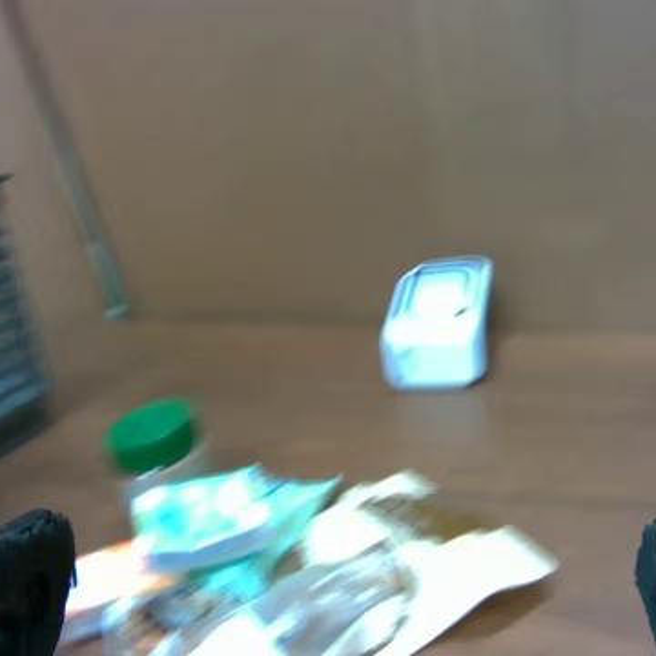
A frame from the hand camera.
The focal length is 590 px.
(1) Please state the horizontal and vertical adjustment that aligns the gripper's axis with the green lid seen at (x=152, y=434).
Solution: 14.9 centimeters to the left, then 17.3 centimeters down
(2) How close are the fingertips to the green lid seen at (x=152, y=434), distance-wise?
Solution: 35.8 centimeters
